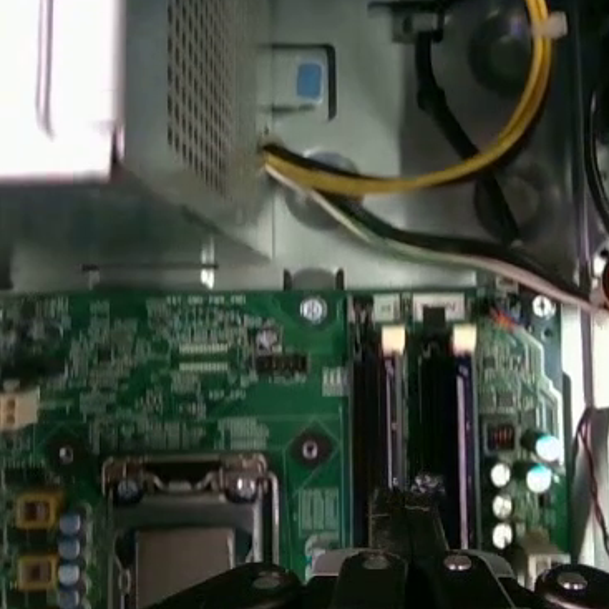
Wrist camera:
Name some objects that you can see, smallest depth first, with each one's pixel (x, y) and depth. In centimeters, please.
- black RAM slot: [468, 500]; 19.2 cm
- black RAM slot: [433, 425]; 19.8 cm
- black RAM slot: [394, 418]; 20.0 cm
- black RAM slot: [369, 410]; 20.2 cm

